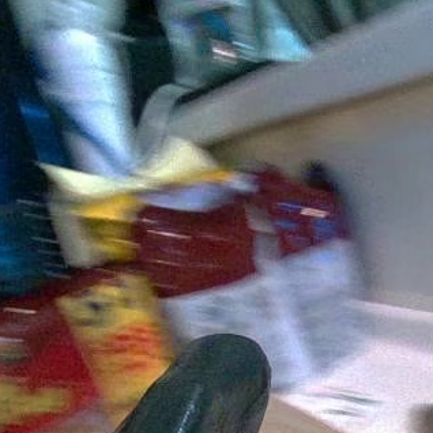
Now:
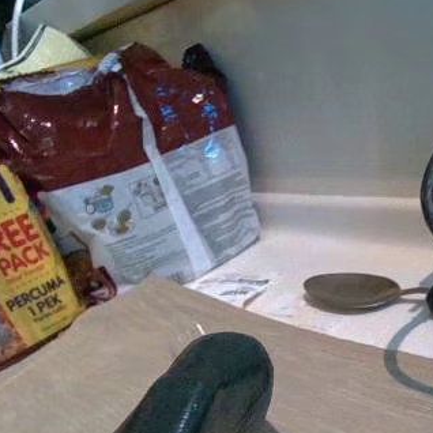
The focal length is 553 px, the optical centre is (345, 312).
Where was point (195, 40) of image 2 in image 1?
[314, 156]
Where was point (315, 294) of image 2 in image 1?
[423, 429]
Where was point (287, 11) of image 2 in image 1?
[411, 138]
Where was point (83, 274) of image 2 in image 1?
hidden
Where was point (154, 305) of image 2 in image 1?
hidden
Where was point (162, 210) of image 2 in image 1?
[270, 320]
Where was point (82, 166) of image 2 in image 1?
[201, 277]
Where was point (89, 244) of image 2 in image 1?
hidden
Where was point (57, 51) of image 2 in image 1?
[185, 159]
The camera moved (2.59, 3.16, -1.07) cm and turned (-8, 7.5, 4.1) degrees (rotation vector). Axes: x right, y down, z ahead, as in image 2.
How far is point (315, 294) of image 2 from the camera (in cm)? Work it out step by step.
In image 1: (423, 429)
Lens distortion: small
With the camera's turn undone = (423, 429) rotated by (8, -7.5, -4.1) degrees = (354, 346)
Disparity in y = 346 - 294 = 52 px
Pixels from centre = 346 - 312 = 34 px
Depth = (focal length · move down - pixels from centre · move ahead) / disparity = (553 · 3.16 - 34 · (-1.07)) / 52 = (1747.48 - (-36.38)) / 52 = 1783.86 / 52 = 34.3 cm
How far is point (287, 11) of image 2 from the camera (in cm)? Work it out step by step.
In image 1: (411, 138)
Lens distortion: small
With the camera's turn undone = (411, 138) rotated by (8, -7.5, -4.1) degrees = (324, 48)
Disparity in x = 324 - 287 = 37 px
Pixels from centre = 324 - 345 = -21 px
Depth = (focal length · move right - pixels from centre · move ahead) / disparity = (553 · 2.59 - (-21) · (-1.07)) / 37 = (1432.27 - 22.47) / 37 = 1409.8 / 37 = 38.1 cm
